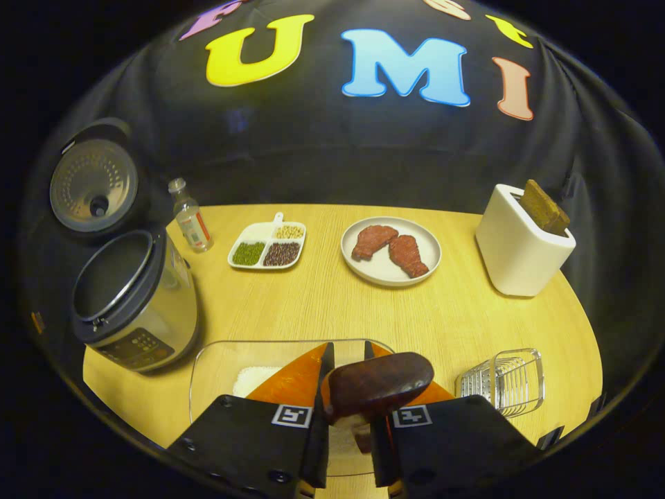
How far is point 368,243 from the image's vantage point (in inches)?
17.97

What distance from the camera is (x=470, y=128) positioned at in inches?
18.74

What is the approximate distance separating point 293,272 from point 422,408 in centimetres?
37.9

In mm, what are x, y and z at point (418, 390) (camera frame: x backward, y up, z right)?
(-60, -57, 30)

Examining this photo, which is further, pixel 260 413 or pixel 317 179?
pixel 317 179

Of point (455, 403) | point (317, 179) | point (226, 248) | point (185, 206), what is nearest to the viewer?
point (455, 403)

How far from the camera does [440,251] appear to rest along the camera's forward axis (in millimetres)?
409

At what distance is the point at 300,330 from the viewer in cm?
32.0

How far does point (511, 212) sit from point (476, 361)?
30.6cm

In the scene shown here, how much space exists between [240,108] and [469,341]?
79.6cm

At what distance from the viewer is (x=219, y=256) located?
1.520ft

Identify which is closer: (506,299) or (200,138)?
(506,299)

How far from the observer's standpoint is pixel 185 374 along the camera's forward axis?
243mm

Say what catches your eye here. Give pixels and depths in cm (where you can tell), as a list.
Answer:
- wooden table (321, 305): 35.8 cm
- small bottle (190, 222): 41.0 cm
- small clear basket (504, 381)
- wooden spoon (375, 384): 6.4 cm
- cooker (134, 298)
- clear container (224, 360)

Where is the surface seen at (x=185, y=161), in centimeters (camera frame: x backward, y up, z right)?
(-55.3, 32.7, -49.1)

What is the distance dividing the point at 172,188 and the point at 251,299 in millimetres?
310

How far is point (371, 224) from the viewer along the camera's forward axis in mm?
509

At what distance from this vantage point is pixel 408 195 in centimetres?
64.9
